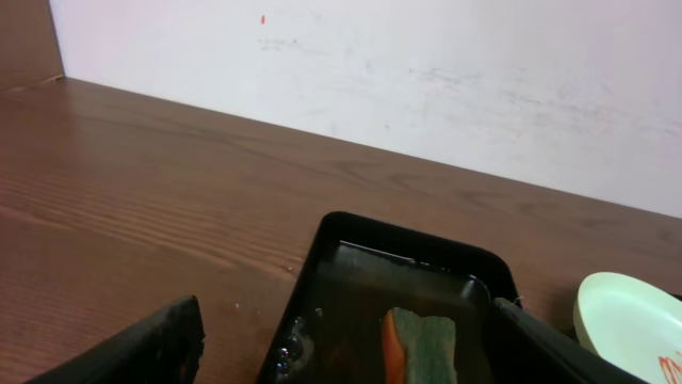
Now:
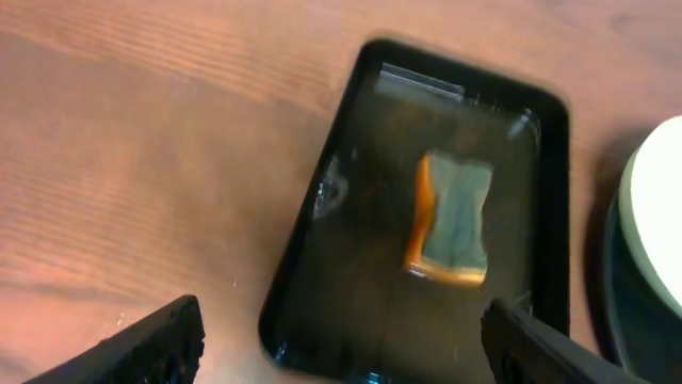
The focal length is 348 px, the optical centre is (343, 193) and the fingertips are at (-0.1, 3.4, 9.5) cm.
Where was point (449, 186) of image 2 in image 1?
[416, 337]
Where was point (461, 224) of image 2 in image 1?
[436, 374]
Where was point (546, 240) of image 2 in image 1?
out of view
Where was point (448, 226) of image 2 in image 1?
[422, 378]
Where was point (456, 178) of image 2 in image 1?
[422, 330]
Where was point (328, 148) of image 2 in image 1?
[291, 308]
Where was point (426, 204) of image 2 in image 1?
[396, 357]
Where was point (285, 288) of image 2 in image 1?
out of view
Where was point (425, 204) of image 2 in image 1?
[395, 357]
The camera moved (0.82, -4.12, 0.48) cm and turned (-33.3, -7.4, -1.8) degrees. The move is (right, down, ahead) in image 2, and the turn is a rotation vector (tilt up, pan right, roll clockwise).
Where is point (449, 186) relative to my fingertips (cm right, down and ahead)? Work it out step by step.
Same point in image 1: (416, 337)
Lens distortion: small
Corrected for the turn = (416, 337) rotated by (33.3, 7.4, 1.8) degrees = (458, 130)
Shift in y = 130 - 186 = -56 px
Pixels from centre = 130 - 193 = -63 px
Depth = (focal length · move down - pixels from centre · move ahead) / shift = (348 · (-4.12) - (-63) · 0.48) / (-56) = (-1433.76 - (-30.24)) / (-56) = -1403.52 / (-56) = 25.1 cm
Right of the camera = (x - centre x) · depth / focal length = (449 - 343) · 25.1 / 348 = 7.6 cm
Down from the camera = (y - centre y) · depth / focal length = (186 - 193) · 25.1 / 348 = -0.5 cm
From the fingertips = (right, down, depth) - fingertips = (7.6, -0.5, 25.1) - (-0.1, 3.4, 9.5) = (7.7, -3.9, 15.6) cm
Between the fingers? no
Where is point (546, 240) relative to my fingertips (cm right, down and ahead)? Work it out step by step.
Same point in image 1: out of view, so can't triangulate
Depth ≈ 27.3 cm
Right of the camera ≈ 16.1 cm
Down from the camera ≈ 3.8 cm
From the fingertips = (right, down, depth) - fingertips = (16.1, 3.8, 27.3) - (-0.1, 3.4, 9.5) = (16.2, 0.4, 17.8) cm
Between the fingers? no
